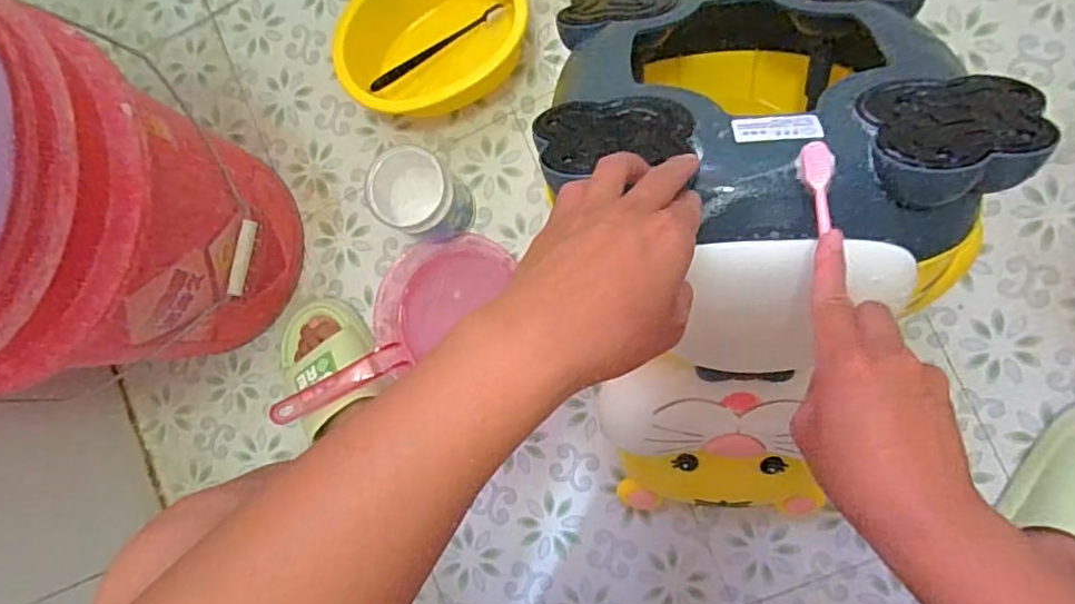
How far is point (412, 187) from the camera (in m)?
0.630
